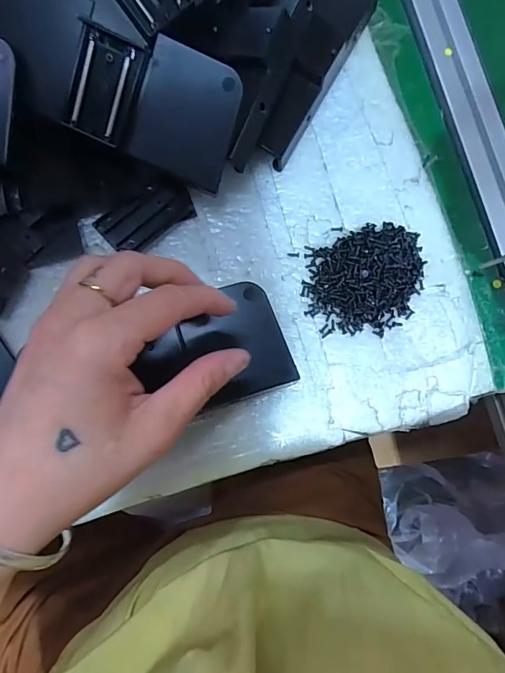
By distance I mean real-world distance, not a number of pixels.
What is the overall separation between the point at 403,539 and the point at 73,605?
615 mm

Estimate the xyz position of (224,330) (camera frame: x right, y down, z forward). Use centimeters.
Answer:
(-1.8, -0.4, 28.4)

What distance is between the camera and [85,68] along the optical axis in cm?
25.3

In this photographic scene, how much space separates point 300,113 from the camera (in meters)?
0.304

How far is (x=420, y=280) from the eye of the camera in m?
0.309

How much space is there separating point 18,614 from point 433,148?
550 mm

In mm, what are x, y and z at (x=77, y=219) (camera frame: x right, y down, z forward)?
(-119, -79, 287)

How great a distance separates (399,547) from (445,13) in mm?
794

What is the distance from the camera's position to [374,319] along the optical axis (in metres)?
0.300

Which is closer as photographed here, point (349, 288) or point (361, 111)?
point (349, 288)

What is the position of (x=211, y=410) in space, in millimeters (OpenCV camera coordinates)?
(-27, 49, 279)

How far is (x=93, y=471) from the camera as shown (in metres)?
0.161

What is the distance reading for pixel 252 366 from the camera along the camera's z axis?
0.281 meters

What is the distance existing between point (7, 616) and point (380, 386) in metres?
0.402

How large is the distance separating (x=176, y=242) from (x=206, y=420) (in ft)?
0.415

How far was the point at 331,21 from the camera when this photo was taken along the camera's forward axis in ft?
0.982

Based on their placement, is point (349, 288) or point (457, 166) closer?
point (349, 288)

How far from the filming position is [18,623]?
1.295 feet

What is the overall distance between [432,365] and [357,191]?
14.0 cm

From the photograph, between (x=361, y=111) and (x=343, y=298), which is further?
(x=361, y=111)

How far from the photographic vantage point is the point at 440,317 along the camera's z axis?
12.05 inches
